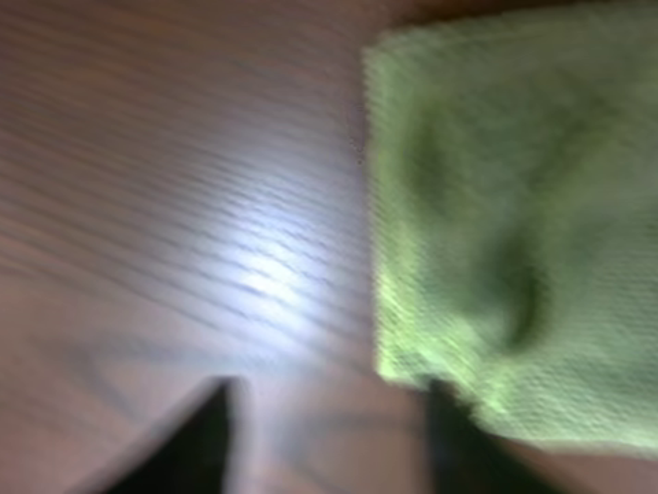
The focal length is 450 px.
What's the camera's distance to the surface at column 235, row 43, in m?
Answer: 0.126 metres
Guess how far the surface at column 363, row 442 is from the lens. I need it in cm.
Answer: 18.3 centimetres
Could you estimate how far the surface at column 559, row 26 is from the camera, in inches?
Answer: 4.4 inches
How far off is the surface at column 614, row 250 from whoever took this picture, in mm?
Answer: 132 millimetres
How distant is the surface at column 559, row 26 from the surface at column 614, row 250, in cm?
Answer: 6.6 centimetres
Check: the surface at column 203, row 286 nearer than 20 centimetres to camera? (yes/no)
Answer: yes
